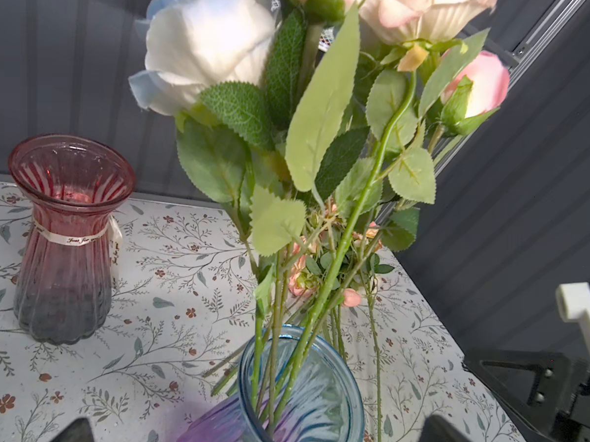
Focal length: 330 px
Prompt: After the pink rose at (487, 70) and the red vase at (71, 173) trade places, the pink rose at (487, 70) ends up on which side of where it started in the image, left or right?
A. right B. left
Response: B.

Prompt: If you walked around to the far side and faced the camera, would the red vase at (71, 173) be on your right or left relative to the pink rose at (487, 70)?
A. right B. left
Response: A.

